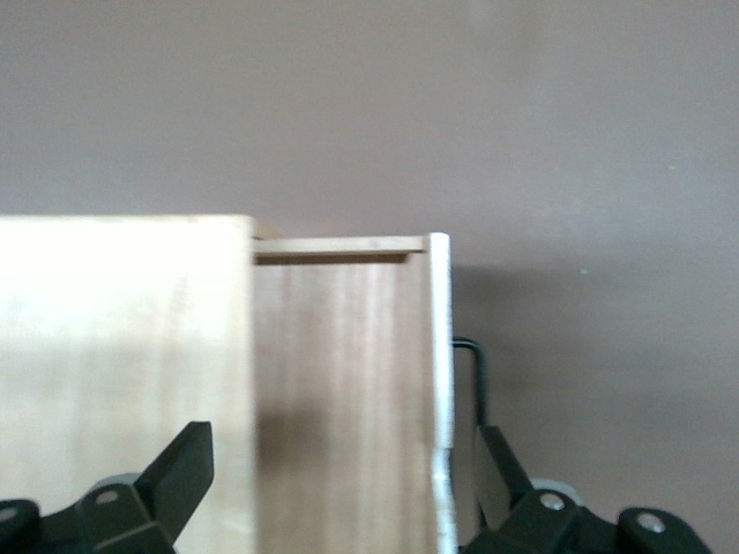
<question>whats the distance to the drawer at (346,391) from the gripper fingers
Roughly is fine. Tell me briefly.</question>
<answer>My estimate: 19 cm.</answer>
